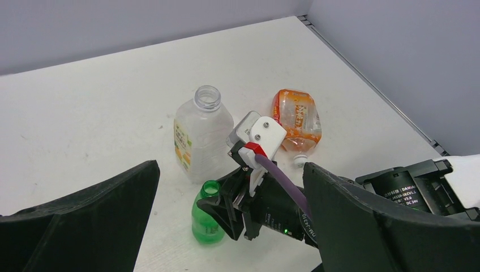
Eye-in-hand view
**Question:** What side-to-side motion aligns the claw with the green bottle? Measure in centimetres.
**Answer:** left 4.3 cm

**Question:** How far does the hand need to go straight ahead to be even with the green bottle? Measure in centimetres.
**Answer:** roughly 5.0 cm

